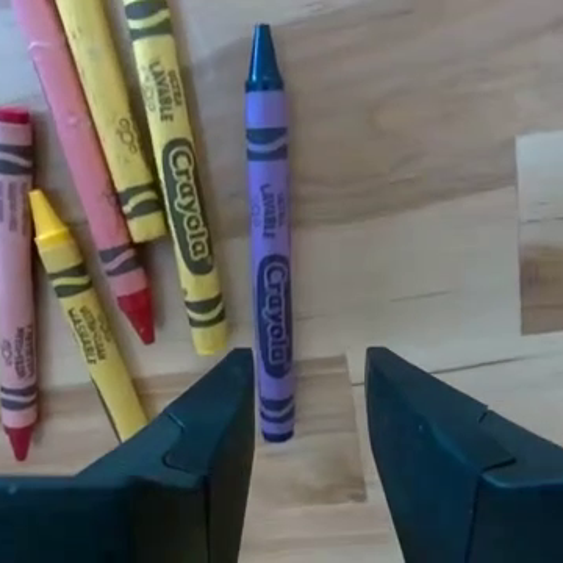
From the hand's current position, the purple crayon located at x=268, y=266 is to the left.
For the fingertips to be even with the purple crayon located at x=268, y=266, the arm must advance 1 centimetre.
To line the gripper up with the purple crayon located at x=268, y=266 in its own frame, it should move 10 mm left and 21 mm up.
